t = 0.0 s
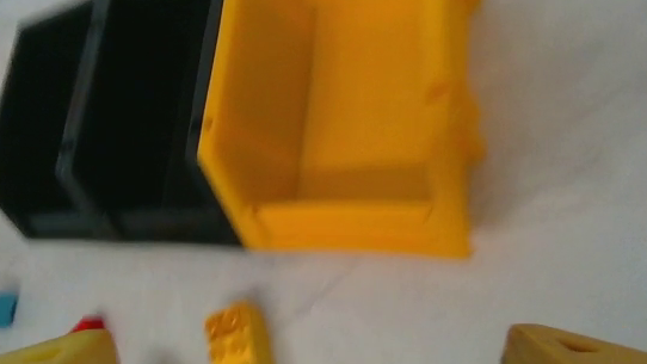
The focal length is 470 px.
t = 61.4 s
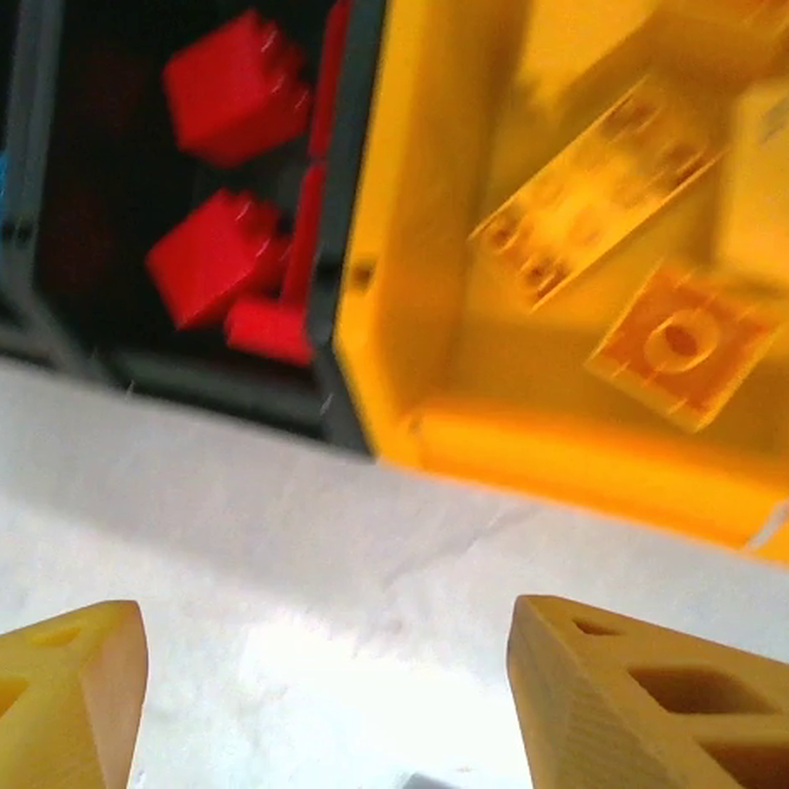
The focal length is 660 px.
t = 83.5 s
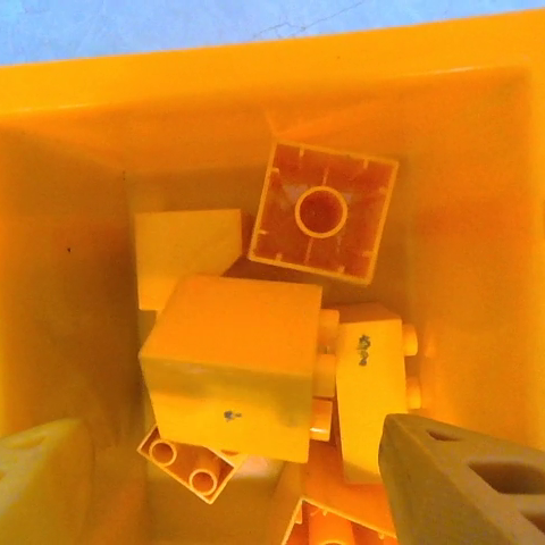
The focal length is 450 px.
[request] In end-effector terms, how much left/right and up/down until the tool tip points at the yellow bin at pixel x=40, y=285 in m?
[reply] left: 0.045 and up: 0.024
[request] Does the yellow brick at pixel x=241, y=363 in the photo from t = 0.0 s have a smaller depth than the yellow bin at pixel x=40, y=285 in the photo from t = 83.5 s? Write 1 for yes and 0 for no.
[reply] 0
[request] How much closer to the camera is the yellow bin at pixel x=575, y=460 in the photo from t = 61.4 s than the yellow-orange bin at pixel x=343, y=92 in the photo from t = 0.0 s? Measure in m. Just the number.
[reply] 0.113
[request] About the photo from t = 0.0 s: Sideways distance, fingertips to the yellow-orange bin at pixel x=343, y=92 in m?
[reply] right: 0.023
